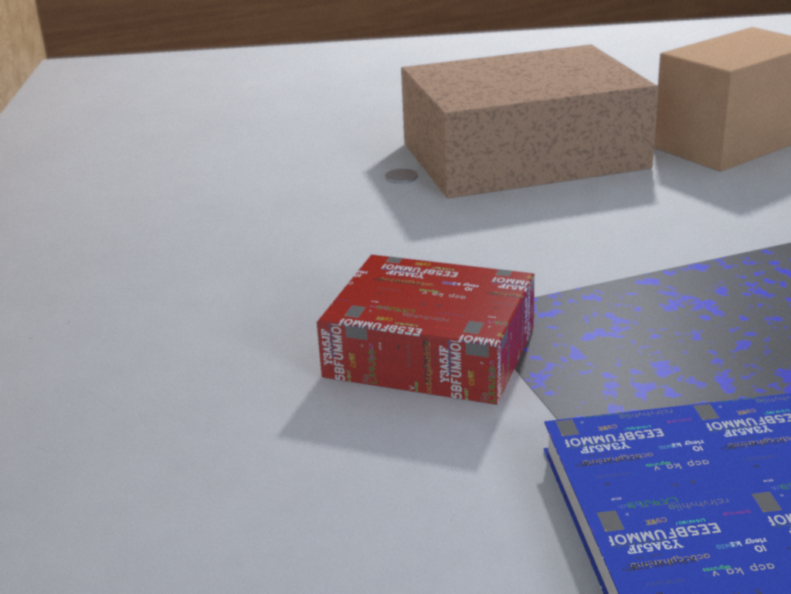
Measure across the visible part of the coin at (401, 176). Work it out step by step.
Physical span ≈ 2.1 cm
Edges: (385, 176), (417, 176)
Span in pixels = 417 − 385 = 32 px
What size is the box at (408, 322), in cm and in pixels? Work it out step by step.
Physical span ≈ 9.4 cm
Edges: (326, 310), (527, 341)
Span in pixels = √((527 − 326)² + (341 − 310)²) = 203 px
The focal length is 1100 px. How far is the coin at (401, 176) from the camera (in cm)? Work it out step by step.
Distance from the camera = focal length × physical span ÷ span in pixels = 1100 × 2.1 ÷ 32 = 72.2 cm
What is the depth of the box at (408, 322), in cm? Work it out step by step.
Distance from the camera = focal length × physical span ÷ span in pixels = 1100 × 9.4 ÷ 203 = 50.9 cm
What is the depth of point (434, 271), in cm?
51.7
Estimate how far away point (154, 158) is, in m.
0.752
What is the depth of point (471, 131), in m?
0.651
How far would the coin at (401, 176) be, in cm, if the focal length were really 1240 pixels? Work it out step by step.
Distance from the camera = focal length × physical span ÷ span in pixels = 1240 × 2.1 ÷ 32 = 81.4 cm
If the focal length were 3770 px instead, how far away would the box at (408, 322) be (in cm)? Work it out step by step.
Distance from the camera = focal length × physical span ÷ span in pixels = 3770 × 9.4 ÷ 203 = 174.6 cm
